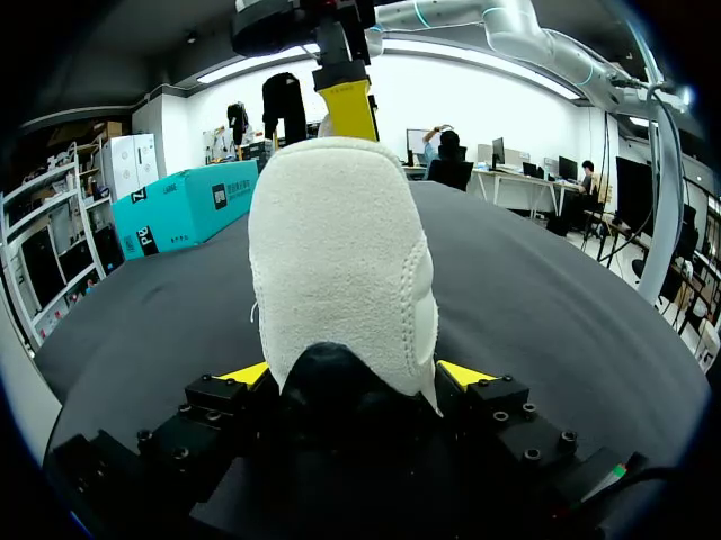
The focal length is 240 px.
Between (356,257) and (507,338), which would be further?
(507,338)

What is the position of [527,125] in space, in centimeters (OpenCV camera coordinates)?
(282.2, -251.2, 260.9)

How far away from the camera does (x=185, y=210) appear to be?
0.359 m

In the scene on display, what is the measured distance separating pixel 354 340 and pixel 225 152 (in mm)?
3795

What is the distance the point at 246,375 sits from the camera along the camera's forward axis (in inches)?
3.30

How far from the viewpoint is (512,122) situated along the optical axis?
2.619 m

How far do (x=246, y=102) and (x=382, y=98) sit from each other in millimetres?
1941

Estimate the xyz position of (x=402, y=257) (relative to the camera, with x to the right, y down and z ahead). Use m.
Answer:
(0.013, -0.006, 0.069)

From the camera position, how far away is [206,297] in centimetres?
22.1

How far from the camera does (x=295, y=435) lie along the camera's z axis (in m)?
0.072

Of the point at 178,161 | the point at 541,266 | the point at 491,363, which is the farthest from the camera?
the point at 178,161

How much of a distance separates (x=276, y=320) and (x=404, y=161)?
315.4 cm

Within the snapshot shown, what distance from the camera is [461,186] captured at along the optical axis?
6.699ft

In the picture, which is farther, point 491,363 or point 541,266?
point 541,266

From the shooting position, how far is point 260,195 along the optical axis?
0.069 metres

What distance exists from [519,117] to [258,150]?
4.000m

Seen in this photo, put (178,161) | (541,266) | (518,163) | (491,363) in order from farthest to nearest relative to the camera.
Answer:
(518,163) > (178,161) > (541,266) > (491,363)

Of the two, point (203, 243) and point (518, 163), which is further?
point (518, 163)

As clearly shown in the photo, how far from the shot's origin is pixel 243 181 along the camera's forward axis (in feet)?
1.931

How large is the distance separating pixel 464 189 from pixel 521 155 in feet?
6.816

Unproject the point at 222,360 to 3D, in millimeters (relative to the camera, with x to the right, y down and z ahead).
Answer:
(-98, 61, 143)

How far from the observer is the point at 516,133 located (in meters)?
2.703

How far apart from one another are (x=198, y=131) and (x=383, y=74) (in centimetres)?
286.3
